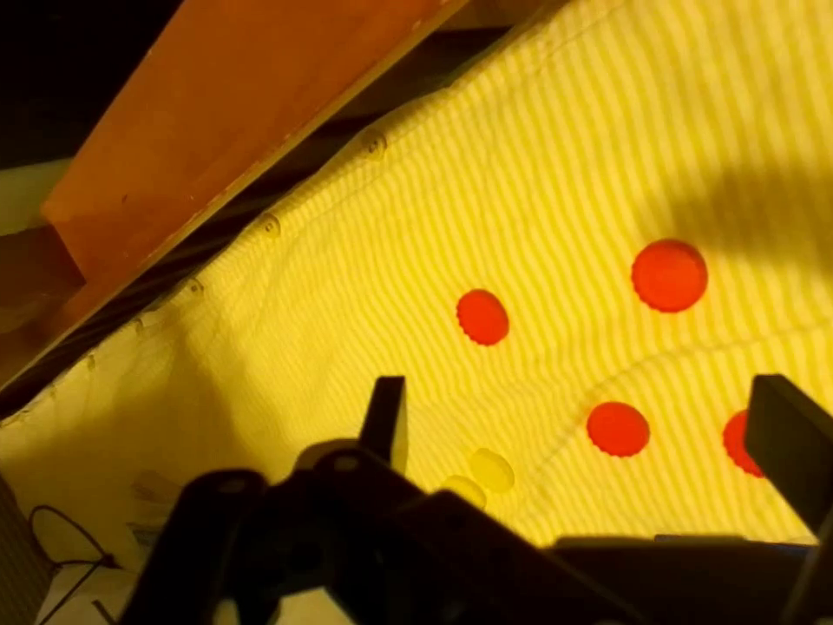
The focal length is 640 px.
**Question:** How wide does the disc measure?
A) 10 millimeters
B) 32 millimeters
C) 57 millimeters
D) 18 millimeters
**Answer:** B

